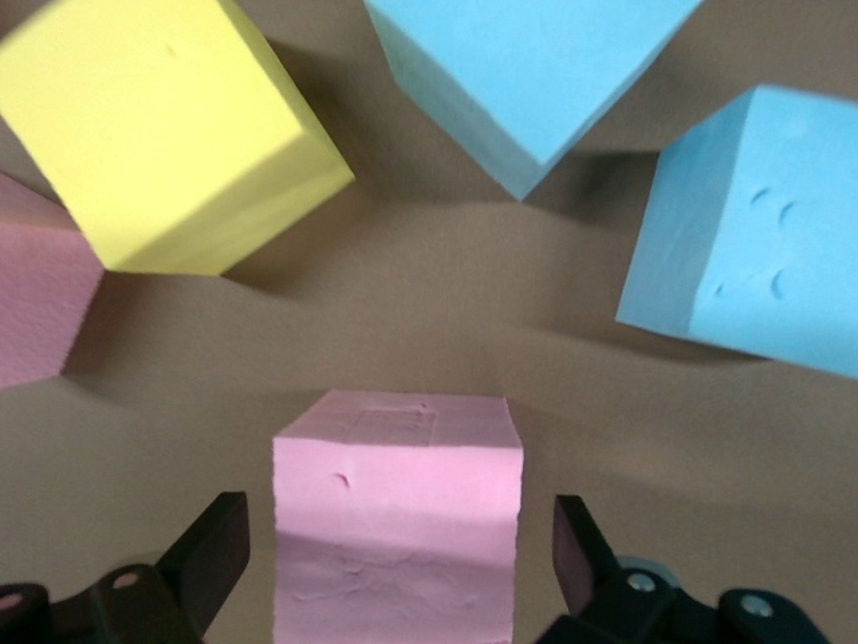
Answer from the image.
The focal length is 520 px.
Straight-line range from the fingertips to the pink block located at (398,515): 3.8 centimetres.
